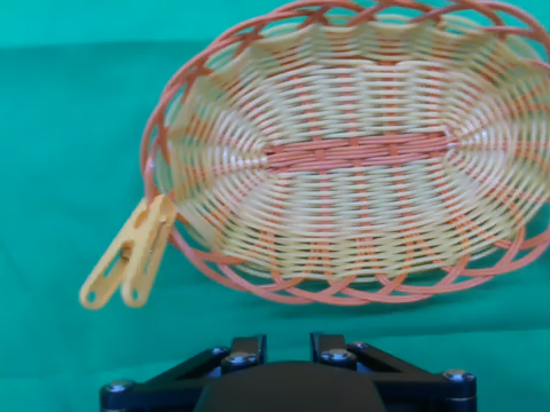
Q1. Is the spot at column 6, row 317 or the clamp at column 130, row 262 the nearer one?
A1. Looks like the clamp at column 130, row 262.

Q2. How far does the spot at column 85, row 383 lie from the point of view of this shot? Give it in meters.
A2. About 0.32 m.

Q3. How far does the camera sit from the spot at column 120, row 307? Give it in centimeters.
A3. Maybe 31 cm.

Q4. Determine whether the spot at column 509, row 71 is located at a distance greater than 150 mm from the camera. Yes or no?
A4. yes

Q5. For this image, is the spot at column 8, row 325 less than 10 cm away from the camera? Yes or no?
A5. no

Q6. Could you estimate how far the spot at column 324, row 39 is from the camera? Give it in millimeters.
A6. I'd estimate 258 mm.

